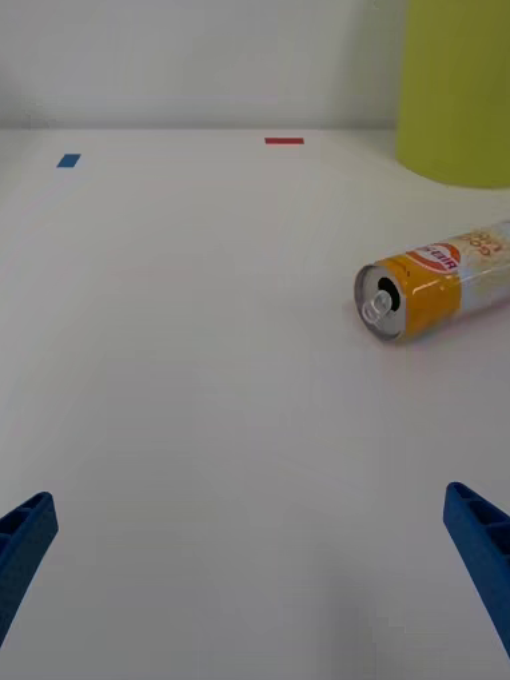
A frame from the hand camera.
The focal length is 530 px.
From pixel (383, 567), how far is pixel (191, 633)? Answer in millimeters. Reply in plain English.
Approximately 87 millimetres.
Between pixel (20, 269) and pixel (191, 633), which is further from where the shot was taken? Reply in plain English.
It's pixel (20, 269).
How far is pixel (146, 95) from me, looking through this camera? Answer in millimeters. Reply in plain English.
Roughly 632 millimetres from the viewpoint.
Checking: how far is pixel (20, 269) from pixel (467, 269)? Answer in millimeters. Reply in plain English.
That's roughly 330 millimetres.
